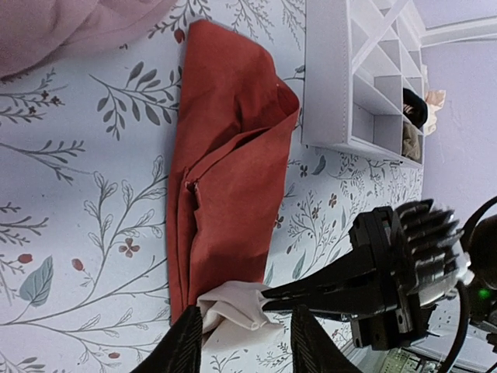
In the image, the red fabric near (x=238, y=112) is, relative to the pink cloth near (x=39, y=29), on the right.
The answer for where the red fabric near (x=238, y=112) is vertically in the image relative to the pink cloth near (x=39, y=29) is down.
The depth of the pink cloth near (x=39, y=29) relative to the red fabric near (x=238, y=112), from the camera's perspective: closer.
